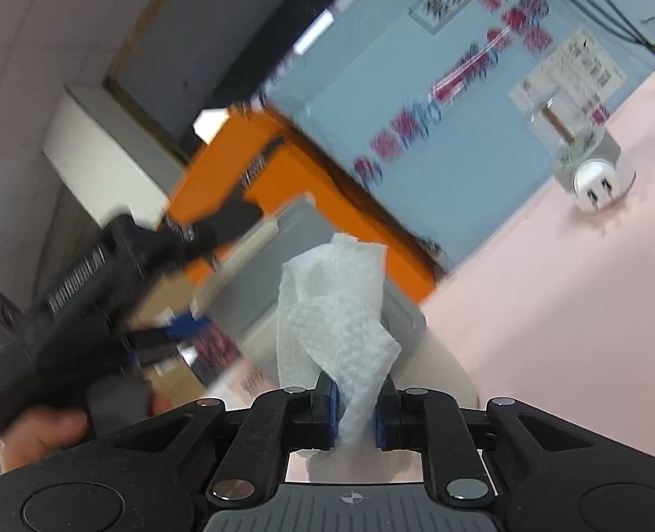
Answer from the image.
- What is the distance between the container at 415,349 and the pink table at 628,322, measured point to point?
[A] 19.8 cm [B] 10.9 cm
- [B]
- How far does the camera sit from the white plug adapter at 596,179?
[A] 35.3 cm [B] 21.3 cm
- [B]
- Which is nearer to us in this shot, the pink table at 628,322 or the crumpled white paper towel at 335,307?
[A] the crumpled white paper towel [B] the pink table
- [A]
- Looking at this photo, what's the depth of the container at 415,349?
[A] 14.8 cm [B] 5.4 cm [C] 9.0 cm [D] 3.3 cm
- [A]
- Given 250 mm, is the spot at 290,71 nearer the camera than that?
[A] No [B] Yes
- [A]
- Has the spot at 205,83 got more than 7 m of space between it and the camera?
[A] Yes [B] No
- [B]
